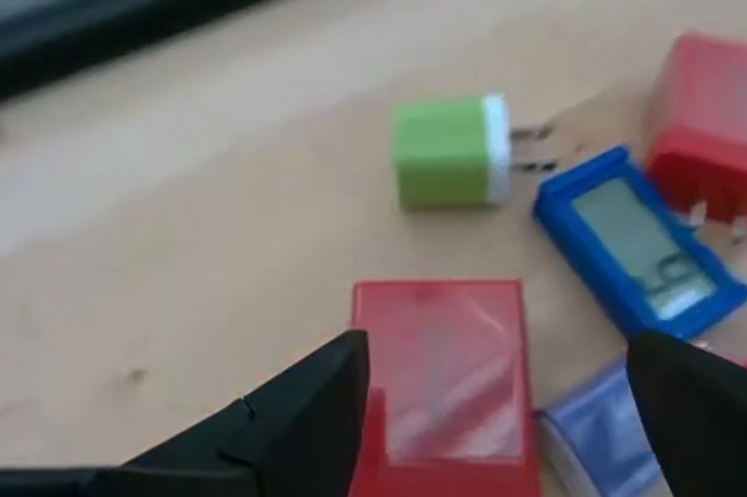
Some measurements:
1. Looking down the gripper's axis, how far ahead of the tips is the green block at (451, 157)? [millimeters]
63
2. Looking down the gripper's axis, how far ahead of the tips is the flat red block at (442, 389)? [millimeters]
13
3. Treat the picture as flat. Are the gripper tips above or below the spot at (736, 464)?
Above.
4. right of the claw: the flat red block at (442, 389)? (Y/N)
N.
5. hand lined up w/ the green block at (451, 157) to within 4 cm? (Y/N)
Y.
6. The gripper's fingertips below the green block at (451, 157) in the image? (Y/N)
Y.
